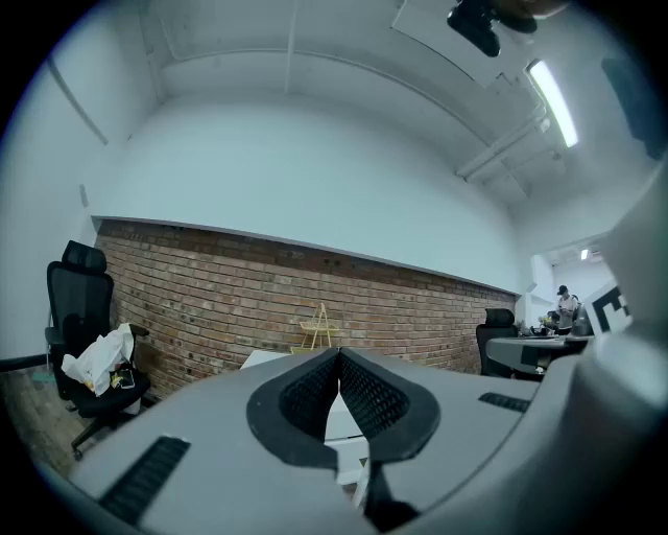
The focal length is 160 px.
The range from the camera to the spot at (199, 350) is 0.74 metres.
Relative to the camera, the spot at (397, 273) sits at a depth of 1.18 metres.
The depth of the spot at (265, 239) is 0.97 metres.
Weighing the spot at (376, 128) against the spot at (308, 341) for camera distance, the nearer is the spot at (308, 341).
